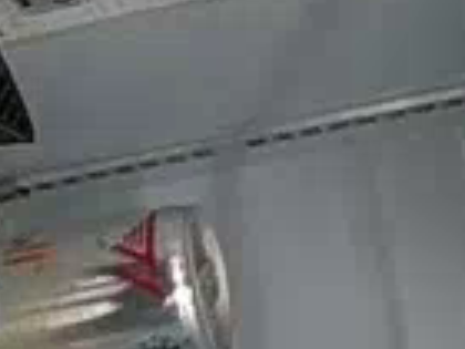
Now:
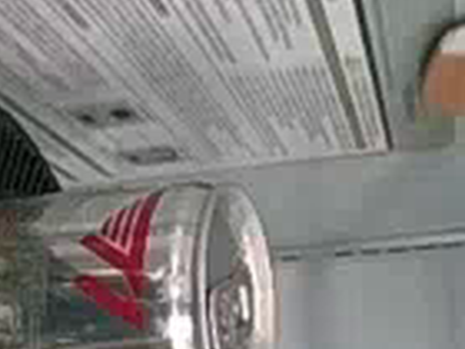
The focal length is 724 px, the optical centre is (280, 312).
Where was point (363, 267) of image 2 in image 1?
[278, 160]
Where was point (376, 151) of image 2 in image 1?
out of view
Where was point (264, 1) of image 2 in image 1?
out of view
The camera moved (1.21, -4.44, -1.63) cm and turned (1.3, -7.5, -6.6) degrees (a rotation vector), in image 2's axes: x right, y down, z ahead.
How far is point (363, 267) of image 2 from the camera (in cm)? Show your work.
Match in image 1: (278, 160)
Lens distortion: small
Without the rotation = (278, 160) rotated by (-1.3, 7.5, 6.6) degrees = (390, 182)
Parallax in y = 182 - 267 = -85 px
Pixels from centre = 182 - 312 = -130 px
Depth = (focal length * move down - pixels from centre * move ahead) / parallax = (724 * (-4.44) - (-130) * (-1.63)) / (-85) = (-3214.56 - 211.9) / (-85) = -3426.46 / (-85) = 40.3 cm
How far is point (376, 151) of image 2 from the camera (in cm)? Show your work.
Match in image 1: out of view, so can't triangulate
Estimated depth: about 24.8 cm
